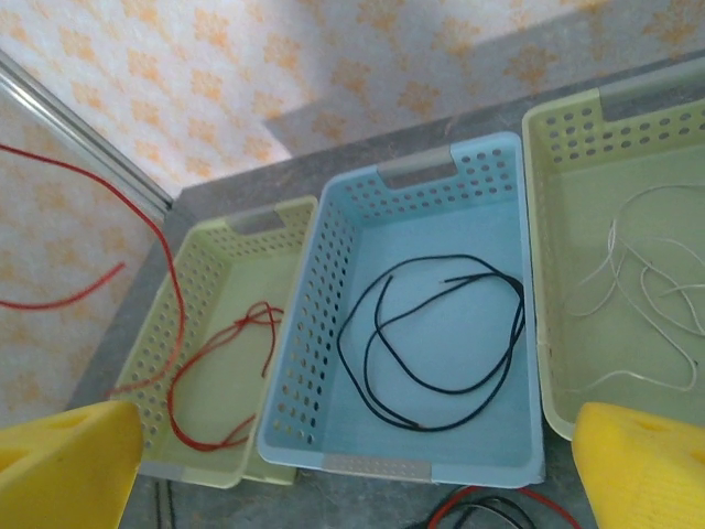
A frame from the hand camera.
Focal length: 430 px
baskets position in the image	315,330
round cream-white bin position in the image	not in view
